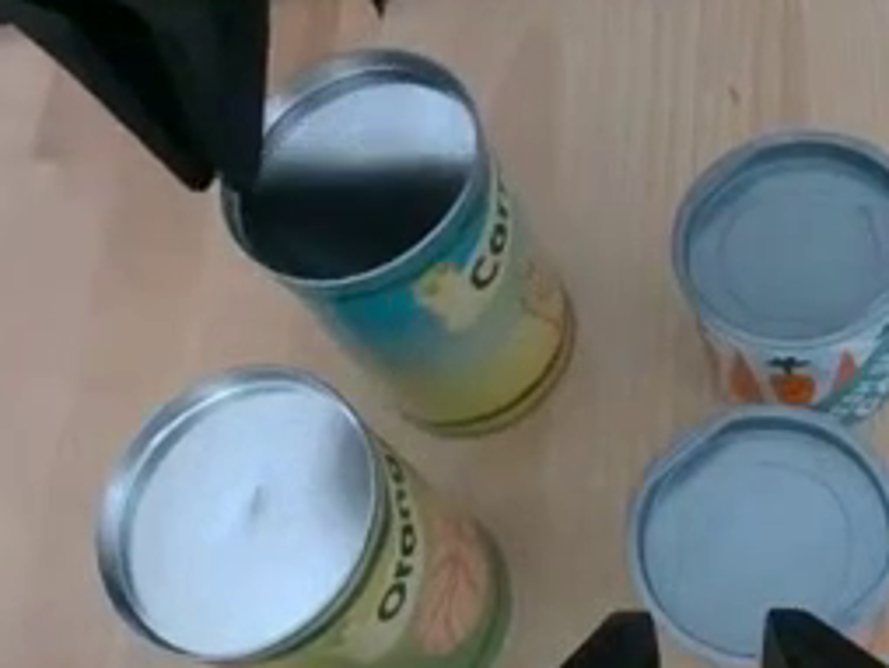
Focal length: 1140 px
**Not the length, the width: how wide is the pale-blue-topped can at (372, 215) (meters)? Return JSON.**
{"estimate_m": 0.058}

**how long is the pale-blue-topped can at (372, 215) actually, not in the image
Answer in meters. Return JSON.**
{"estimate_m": 0.111}

